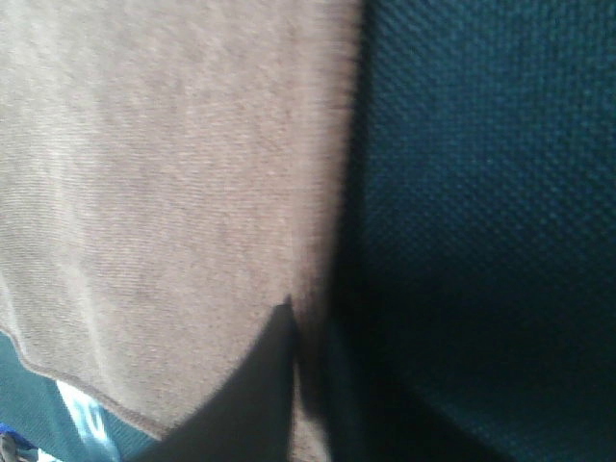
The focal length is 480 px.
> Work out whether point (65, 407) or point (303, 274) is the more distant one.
Point (65, 407).
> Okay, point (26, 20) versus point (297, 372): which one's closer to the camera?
Point (297, 372).
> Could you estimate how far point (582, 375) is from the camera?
8.8 cm.
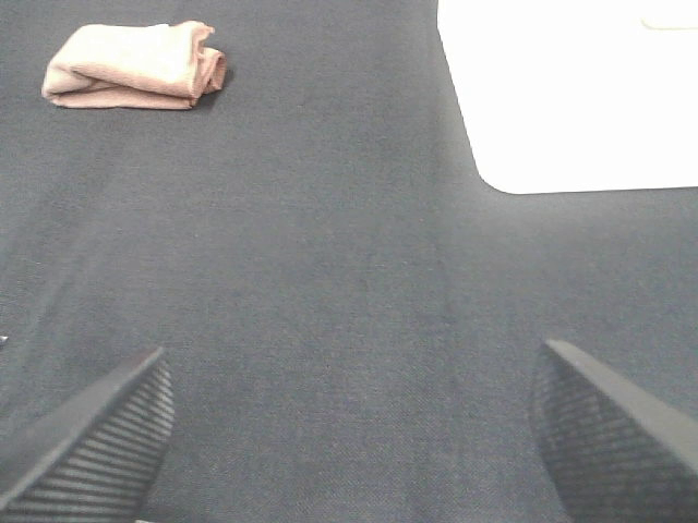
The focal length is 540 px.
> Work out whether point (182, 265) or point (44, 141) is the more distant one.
Point (44, 141).
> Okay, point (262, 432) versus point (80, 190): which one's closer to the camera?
Point (262, 432).
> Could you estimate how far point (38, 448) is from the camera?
7.8 cm.
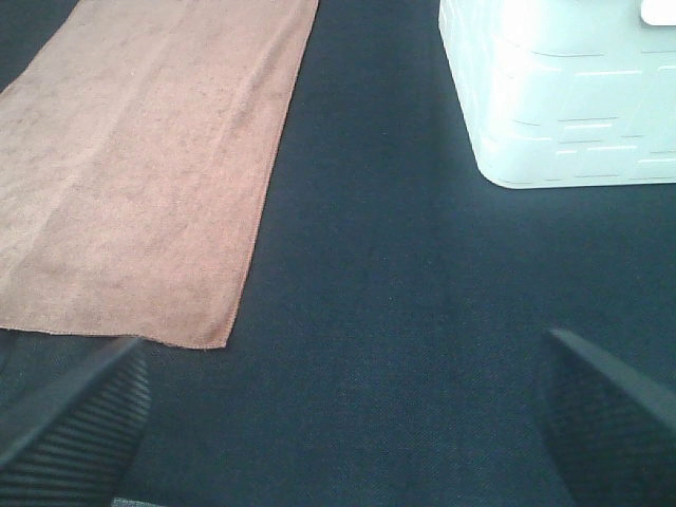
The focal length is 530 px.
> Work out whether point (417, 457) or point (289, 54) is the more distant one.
Point (289, 54).
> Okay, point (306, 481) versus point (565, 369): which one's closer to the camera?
Point (565, 369).
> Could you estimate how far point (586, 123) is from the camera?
32.5 cm.
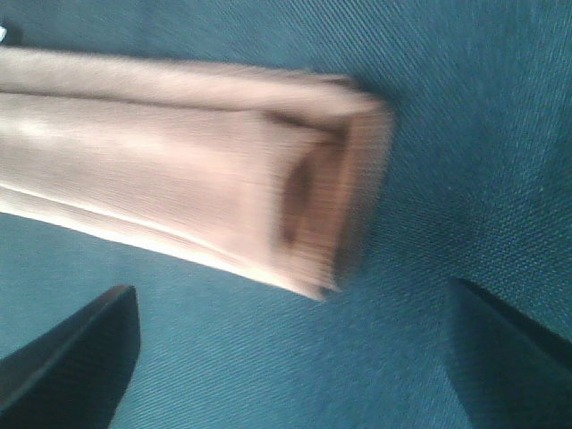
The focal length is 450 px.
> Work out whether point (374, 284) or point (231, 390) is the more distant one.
Point (231, 390).
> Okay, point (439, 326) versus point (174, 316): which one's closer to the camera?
Point (439, 326).
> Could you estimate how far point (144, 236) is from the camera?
26.0 cm.
